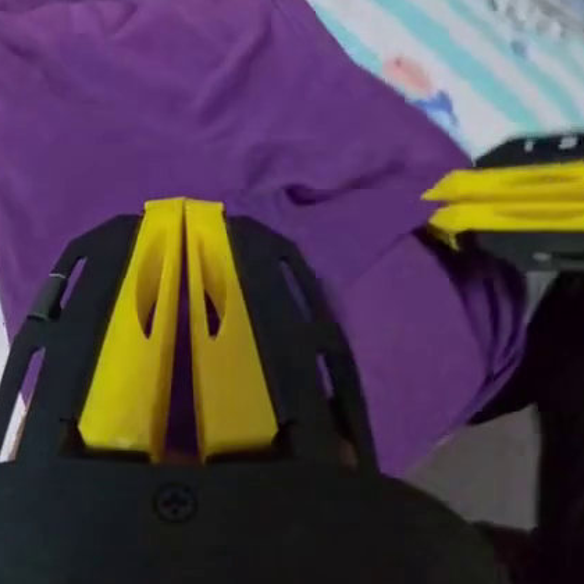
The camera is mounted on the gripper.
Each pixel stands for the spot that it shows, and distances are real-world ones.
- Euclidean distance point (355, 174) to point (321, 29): 19cm
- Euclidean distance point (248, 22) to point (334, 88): 12cm
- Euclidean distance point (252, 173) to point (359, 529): 25cm
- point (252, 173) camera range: 27cm
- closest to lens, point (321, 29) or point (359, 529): Point (359, 529)
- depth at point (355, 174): 29cm
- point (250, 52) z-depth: 31cm
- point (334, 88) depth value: 32cm
